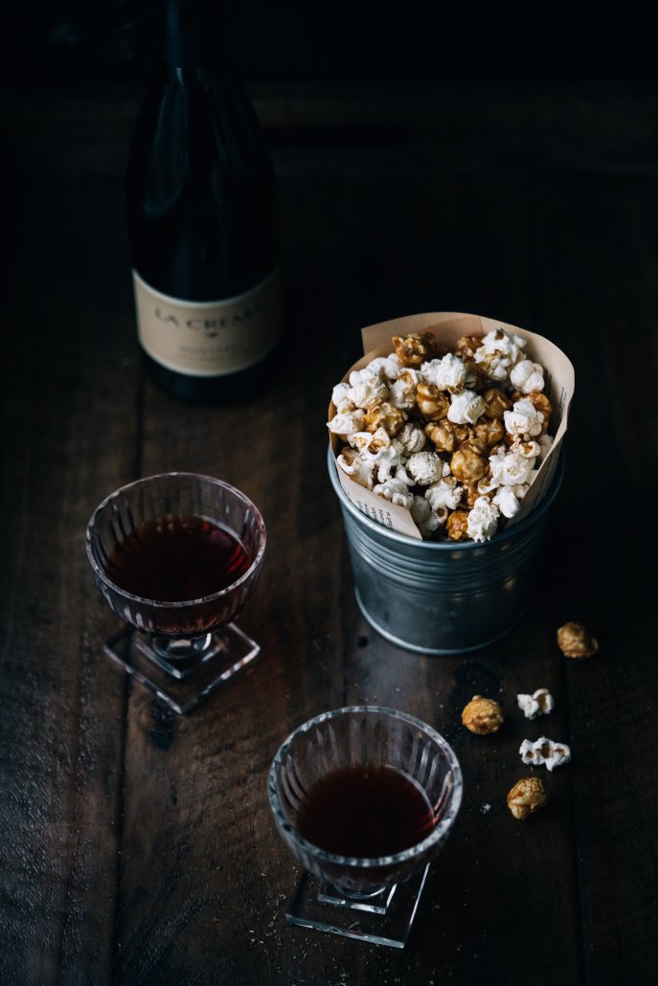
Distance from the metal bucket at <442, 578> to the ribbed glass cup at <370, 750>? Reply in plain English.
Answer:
The distance is about 8.8 cm.
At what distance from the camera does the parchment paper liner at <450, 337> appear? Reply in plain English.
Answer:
That's 95.4 cm.
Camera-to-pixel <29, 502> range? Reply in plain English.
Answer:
Its depth is about 103.9 cm.
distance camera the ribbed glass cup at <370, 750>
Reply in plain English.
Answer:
Around 91.5 cm.
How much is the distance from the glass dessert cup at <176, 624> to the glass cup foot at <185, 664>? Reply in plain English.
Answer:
Approximately 5.5 cm.
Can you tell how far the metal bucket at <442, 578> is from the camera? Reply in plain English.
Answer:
92.3 cm, roughly.
